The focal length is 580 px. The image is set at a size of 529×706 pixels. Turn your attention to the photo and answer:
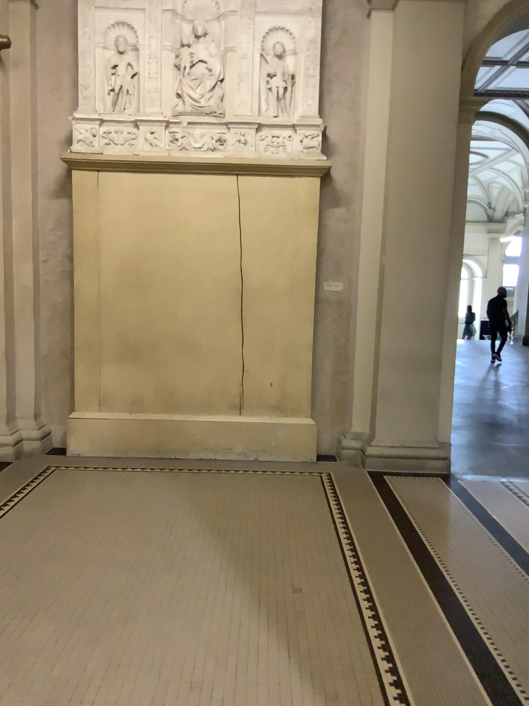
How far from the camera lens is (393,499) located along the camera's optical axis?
171 inches

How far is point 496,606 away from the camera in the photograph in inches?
115

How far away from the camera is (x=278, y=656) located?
8.21ft

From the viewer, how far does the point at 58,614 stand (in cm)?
275

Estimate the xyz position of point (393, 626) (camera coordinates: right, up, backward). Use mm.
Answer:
(610, -1309, -2730)

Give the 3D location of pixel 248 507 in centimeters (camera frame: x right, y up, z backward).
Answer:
(-11, -114, -412)

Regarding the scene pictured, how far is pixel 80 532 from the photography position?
3.63 metres

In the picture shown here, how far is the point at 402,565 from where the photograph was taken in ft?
10.9

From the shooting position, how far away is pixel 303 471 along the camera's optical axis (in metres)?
4.93

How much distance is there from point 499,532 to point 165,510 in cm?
221

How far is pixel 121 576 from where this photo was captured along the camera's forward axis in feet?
10.2

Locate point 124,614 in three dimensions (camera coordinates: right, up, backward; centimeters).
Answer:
(-66, -128, -277)

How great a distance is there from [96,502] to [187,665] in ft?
6.27

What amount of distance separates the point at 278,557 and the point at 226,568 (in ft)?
1.09

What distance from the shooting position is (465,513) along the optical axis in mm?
4121
